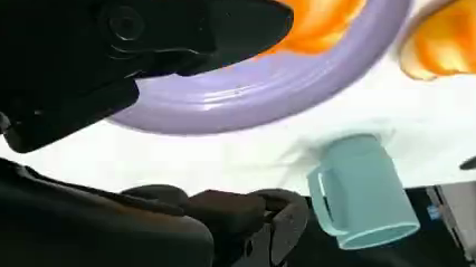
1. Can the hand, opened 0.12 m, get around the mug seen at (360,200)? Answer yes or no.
Yes
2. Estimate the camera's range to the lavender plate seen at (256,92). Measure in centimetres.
31.4 cm
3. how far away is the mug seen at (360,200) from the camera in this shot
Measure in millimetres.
402 mm
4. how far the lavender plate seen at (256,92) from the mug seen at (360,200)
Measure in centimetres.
16.3 cm
